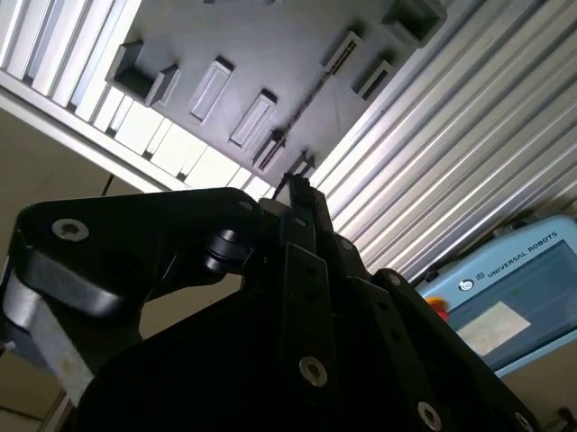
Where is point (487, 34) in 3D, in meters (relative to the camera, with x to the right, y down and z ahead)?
(0.173, -0.156, 0.305)

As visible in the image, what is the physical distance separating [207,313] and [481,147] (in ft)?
1.196

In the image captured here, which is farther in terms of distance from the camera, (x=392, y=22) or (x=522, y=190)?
(x=522, y=190)

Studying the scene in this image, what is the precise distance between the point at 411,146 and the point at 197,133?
0.211 metres

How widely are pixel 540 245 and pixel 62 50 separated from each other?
502 mm

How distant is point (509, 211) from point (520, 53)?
16.9 cm

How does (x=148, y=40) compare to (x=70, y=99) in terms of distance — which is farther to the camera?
(x=70, y=99)

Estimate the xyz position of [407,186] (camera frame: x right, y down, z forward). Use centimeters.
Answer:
(13.0, -3.1, 38.3)

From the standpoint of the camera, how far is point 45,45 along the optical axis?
30.9 centimetres

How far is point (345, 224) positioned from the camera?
0.404 meters

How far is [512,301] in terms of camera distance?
419 mm

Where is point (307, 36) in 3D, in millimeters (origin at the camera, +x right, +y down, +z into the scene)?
(17, -151, 299)

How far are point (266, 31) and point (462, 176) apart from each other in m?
0.245

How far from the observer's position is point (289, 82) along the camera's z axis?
1.043ft

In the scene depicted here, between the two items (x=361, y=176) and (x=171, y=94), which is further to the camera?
(x=361, y=176)

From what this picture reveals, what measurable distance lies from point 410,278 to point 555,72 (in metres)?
0.260

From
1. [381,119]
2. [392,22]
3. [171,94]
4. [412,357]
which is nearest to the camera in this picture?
[412,357]

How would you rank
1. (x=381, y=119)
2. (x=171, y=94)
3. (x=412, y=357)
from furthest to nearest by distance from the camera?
(x=381, y=119)
(x=171, y=94)
(x=412, y=357)

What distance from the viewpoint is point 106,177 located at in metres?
0.376

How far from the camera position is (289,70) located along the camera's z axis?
31.3 cm

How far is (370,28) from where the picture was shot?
11.69 inches

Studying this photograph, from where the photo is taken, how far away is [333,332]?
2.96 inches

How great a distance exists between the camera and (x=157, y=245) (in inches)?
3.15
